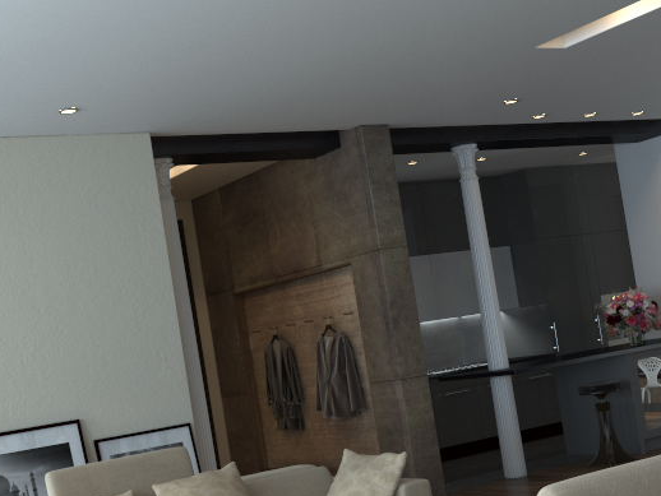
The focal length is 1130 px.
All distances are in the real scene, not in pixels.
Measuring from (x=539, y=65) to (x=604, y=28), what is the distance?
0.71 meters

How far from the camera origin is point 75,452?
23.2 ft

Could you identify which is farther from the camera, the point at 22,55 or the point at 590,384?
the point at 590,384

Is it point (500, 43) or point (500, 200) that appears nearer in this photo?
point (500, 43)

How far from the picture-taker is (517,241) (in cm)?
1301

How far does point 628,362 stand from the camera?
10.1 metres

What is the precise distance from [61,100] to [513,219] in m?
7.45

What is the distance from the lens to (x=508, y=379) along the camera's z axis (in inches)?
384

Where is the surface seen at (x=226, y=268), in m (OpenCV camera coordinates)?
(-0.99, 0.20, 10.72)

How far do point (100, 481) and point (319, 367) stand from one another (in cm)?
401

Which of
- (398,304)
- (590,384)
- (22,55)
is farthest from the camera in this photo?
(590,384)

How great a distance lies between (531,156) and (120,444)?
6276 mm

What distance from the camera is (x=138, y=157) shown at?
771 centimetres

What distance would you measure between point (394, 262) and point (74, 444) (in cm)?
294

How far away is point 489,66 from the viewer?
24.8 ft

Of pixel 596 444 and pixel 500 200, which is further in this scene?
pixel 500 200

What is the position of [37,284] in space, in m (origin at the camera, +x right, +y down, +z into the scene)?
(-1.88, 0.24, 7.17)

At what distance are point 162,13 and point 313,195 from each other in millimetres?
4182

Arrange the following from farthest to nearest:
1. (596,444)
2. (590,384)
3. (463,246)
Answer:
(463,246) → (596,444) → (590,384)

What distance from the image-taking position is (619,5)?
6572 mm

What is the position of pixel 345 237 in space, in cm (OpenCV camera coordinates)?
(11, -8, 907)

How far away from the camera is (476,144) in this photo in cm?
996

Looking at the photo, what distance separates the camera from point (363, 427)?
9.25 m
